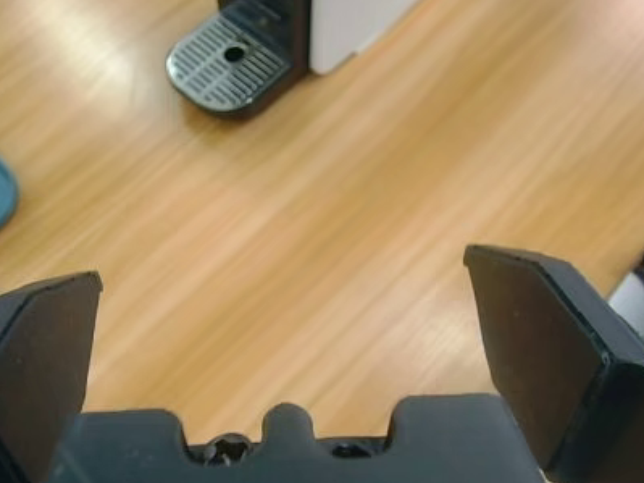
Operator: What's the depth of the grate at 234,54 in this frame?
Robot: 39.1 centimetres.
Operator: Depth reading at the point at 68,13?
Robot: 43.9 centimetres.
Operator: Would you say the point at 575,420 sits under 4 centimetres away from the camera? Return a boolean.
Robot: False
